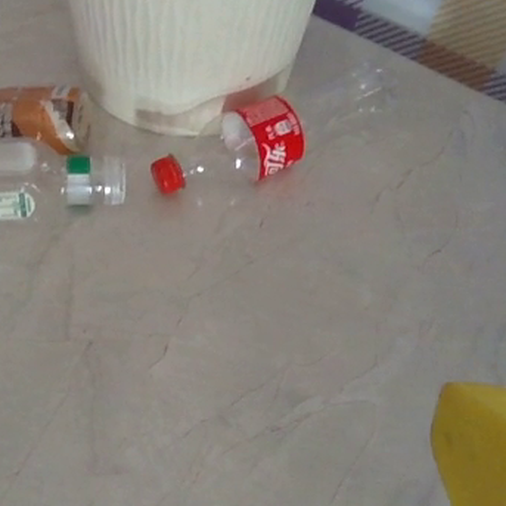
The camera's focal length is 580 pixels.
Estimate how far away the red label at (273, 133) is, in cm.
49.7
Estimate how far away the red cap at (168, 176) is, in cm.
49.7
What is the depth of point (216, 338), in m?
0.422
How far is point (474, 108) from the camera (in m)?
0.605
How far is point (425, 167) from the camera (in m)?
0.546
